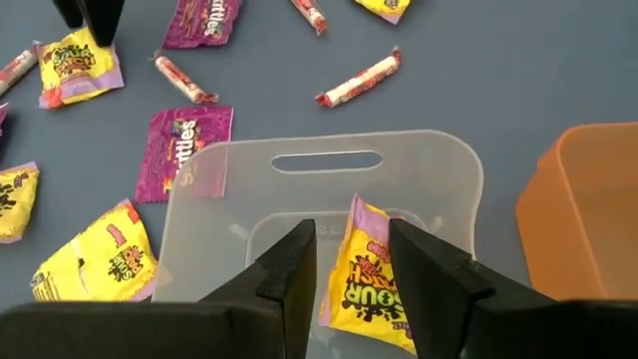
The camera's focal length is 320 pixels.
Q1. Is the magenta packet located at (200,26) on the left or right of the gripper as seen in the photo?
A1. Left, that's it.

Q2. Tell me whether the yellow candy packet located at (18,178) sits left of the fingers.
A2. Yes.

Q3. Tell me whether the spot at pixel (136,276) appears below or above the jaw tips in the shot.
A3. In the shot, the spot at pixel (136,276) is below the jaw tips.

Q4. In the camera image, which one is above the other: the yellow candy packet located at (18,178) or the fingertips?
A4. In the camera image, the yellow candy packet located at (18,178) is above the fingertips.

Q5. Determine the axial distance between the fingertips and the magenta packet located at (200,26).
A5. I'd say 240 millimeters.

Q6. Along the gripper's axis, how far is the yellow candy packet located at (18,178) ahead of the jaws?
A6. Around 140 millimeters to go.

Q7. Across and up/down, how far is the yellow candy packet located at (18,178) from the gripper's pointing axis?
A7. Move 249 millimeters to the left and 27 millimeters down.

